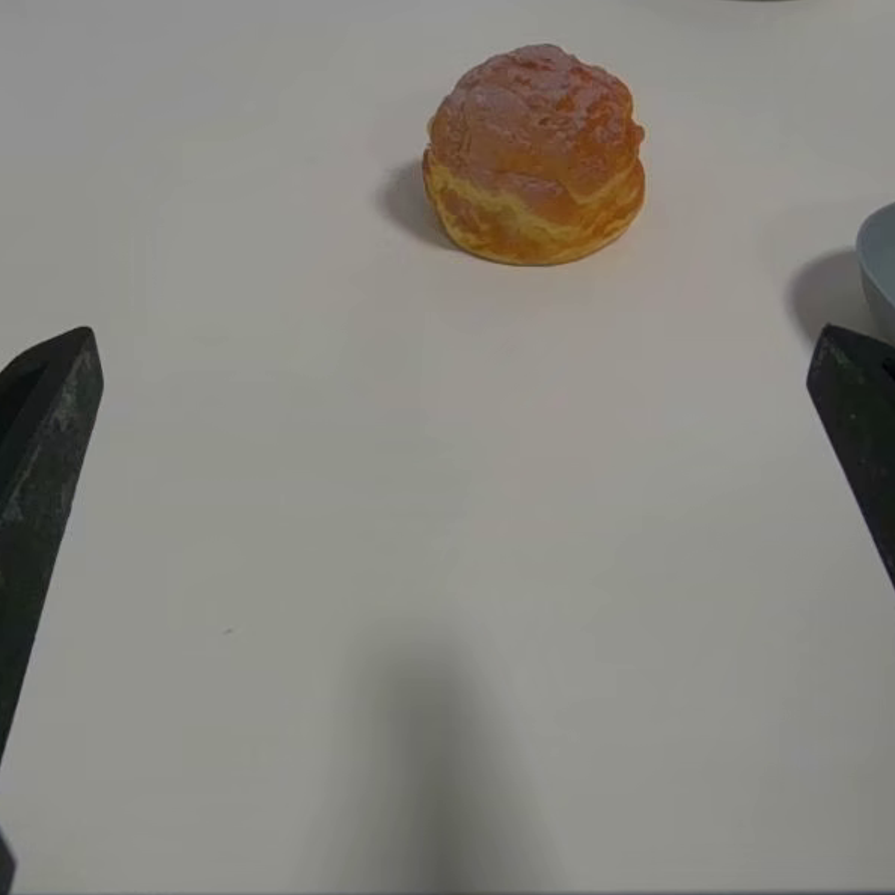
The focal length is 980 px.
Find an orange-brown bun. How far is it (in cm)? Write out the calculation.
Pixel: (532, 166)
Endpoints: (534, 45), (534, 264)
Apparent span = 264 - 45 = 219 px
Physical span ~ 7.4 cm
Distance = focal length * physical span / apparent span = 980 * 7.4 / 219 = 33.1 cm
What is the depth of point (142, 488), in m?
0.263
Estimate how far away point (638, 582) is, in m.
0.234
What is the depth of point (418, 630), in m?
0.226
